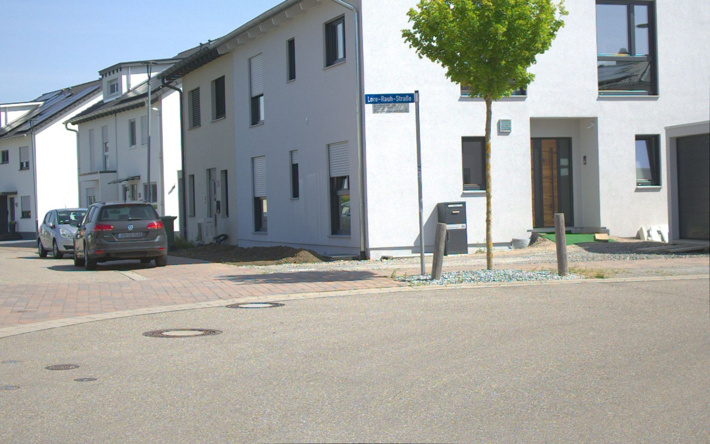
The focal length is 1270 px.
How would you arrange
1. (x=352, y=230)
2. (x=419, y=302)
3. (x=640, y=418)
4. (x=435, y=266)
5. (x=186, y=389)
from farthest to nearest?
(x=352, y=230) → (x=435, y=266) → (x=419, y=302) → (x=186, y=389) → (x=640, y=418)

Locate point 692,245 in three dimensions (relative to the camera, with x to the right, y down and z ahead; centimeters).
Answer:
(687, 57, 2561)

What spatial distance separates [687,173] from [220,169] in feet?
62.0

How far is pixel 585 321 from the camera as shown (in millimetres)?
14359

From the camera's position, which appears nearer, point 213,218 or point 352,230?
point 352,230

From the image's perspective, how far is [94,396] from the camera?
9577 mm

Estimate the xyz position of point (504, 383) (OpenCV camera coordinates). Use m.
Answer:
(1.20, 1.30, 9.99)

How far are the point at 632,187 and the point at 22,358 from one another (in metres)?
19.6

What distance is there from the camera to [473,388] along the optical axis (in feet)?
32.1

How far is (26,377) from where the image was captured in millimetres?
10484

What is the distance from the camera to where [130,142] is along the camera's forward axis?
5734 centimetres

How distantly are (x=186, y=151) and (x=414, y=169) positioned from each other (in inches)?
1017

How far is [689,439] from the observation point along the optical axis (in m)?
7.82

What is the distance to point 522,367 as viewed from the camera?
10892 mm

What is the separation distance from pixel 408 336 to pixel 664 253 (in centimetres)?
1283

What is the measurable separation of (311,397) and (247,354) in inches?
98.8

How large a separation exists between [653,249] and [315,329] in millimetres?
13290

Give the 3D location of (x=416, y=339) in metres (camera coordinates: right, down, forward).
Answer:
(0.64, 1.23, 12.82)

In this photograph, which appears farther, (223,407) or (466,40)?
(466,40)

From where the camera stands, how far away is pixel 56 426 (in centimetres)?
836

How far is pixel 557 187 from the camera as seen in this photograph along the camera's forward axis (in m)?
29.3

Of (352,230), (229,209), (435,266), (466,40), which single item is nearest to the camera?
(466,40)
